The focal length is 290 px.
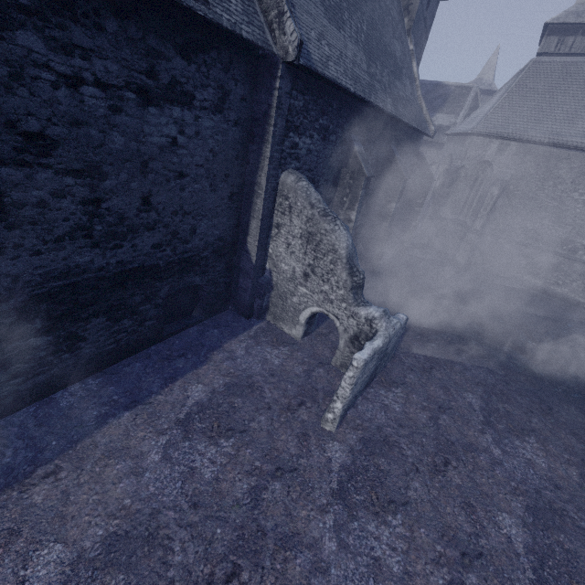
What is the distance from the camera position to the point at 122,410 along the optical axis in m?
5.99

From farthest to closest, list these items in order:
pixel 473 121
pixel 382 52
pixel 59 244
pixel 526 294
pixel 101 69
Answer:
pixel 473 121 > pixel 526 294 > pixel 382 52 > pixel 59 244 > pixel 101 69

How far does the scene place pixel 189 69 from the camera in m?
5.55

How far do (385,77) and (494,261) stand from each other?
13.4m

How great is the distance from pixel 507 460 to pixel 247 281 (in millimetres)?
7927

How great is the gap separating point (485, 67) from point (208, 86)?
4887 centimetres

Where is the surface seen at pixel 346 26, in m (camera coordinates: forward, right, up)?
(9.24, 1.72, 8.39)

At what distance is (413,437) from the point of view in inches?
265

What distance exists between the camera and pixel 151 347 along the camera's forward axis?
770 cm

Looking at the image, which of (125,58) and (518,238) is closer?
(125,58)

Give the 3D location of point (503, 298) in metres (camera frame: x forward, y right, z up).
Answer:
(15.70, 11.31, -0.32)

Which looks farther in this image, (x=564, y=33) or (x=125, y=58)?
(x=564, y=33)

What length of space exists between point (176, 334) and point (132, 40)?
6.42 metres

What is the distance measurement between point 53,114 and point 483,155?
70.2ft

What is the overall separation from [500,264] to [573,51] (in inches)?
614

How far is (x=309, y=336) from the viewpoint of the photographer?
30.9ft

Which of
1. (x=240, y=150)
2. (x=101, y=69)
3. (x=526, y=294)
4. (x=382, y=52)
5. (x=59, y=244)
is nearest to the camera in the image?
(x=101, y=69)

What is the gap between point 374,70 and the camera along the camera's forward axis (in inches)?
418

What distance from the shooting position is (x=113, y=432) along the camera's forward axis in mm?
5559

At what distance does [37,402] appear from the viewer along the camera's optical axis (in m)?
5.80

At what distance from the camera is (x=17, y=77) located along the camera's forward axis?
3.85 m

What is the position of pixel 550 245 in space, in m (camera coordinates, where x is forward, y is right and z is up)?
(16.75, 14.79, 2.70)

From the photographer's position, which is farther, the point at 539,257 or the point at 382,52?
the point at 539,257
